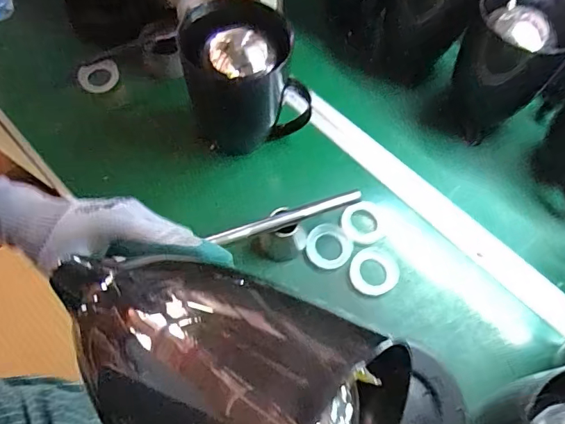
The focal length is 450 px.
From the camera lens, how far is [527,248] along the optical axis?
2.199ft

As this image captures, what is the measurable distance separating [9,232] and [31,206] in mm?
26

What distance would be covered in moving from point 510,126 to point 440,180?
5.37 inches

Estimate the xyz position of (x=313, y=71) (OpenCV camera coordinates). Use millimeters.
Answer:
(56, -248, 791)

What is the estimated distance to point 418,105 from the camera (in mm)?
748

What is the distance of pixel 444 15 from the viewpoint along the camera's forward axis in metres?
0.651

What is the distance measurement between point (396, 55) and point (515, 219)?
0.320 metres

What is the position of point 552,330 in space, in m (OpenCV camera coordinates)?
(0.339, 0.148, 0.571)

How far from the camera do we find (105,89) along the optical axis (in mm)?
715

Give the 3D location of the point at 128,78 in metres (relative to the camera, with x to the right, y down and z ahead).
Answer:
(-0.237, -0.207, 0.697)

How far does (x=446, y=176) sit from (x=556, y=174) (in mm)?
157

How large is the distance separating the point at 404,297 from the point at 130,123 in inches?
19.68

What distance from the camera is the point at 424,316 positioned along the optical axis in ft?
1.861

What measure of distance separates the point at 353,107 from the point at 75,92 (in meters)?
0.471

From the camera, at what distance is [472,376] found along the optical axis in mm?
538

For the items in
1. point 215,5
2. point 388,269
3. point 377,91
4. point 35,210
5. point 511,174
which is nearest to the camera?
point 35,210

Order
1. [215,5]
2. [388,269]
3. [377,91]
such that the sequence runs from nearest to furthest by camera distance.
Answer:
[215,5] < [388,269] < [377,91]

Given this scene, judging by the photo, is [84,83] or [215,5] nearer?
[215,5]

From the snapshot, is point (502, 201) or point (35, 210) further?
point (502, 201)

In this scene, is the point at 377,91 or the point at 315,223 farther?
the point at 377,91

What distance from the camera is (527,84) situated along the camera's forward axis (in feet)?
2.028

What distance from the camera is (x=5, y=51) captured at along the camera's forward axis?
0.741 m

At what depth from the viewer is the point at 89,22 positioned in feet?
2.437
